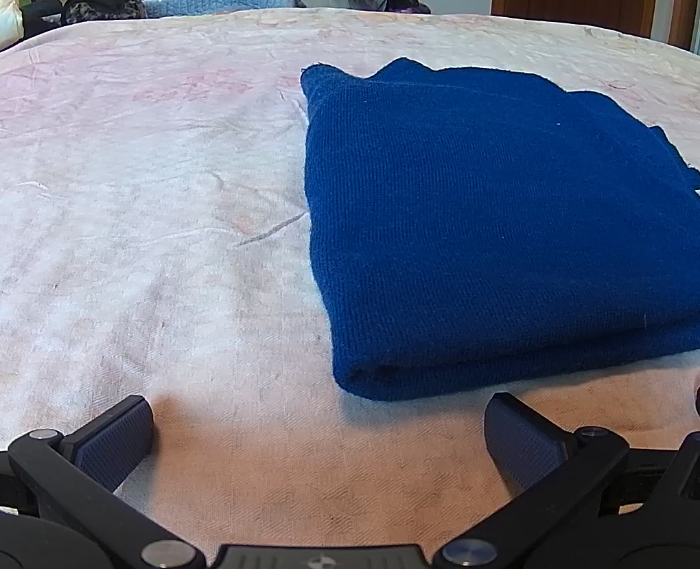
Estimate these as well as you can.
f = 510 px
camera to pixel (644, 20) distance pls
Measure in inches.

approximately 78.0 inches

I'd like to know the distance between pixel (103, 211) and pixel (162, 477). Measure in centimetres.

approximately 14.2 centimetres

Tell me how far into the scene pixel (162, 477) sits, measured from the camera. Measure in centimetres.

approximately 12.2 centimetres

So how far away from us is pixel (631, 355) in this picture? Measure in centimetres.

approximately 15.4 centimetres

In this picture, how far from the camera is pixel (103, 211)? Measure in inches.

approximately 8.5 inches

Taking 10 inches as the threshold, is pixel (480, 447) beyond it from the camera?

nope

